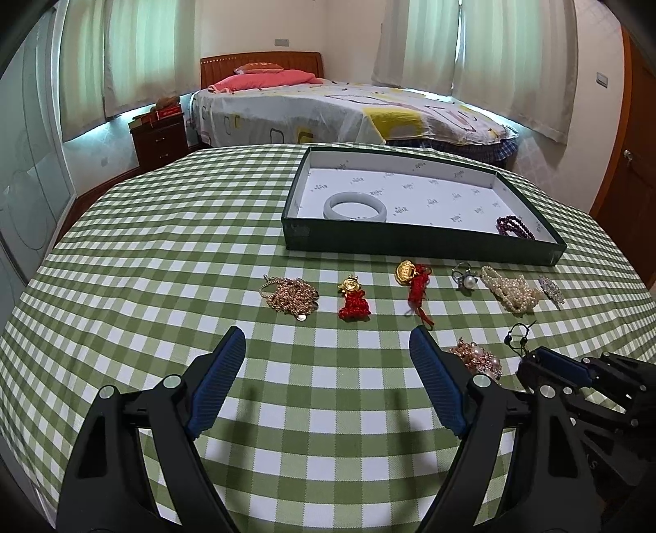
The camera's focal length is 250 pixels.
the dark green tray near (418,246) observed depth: 21.8 cm
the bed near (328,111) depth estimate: 58.5 cm
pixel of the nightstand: (160,135)
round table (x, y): (123,287)
